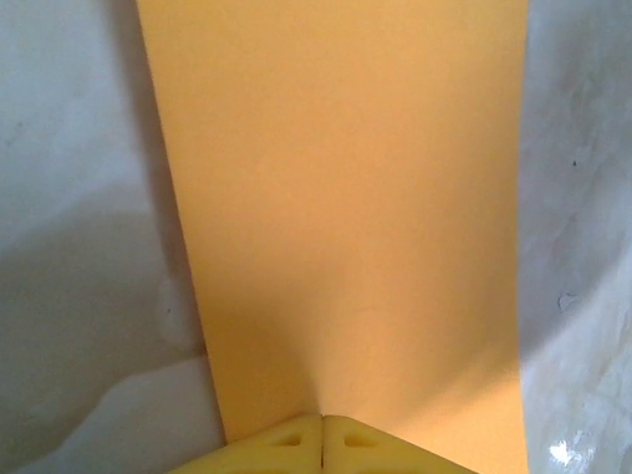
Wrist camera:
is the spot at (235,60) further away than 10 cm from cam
no
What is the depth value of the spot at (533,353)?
Roughly 15.6 cm.
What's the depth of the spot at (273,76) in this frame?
Depth: 7.6 cm.
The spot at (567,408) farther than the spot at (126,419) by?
My estimate is 11.8 cm.
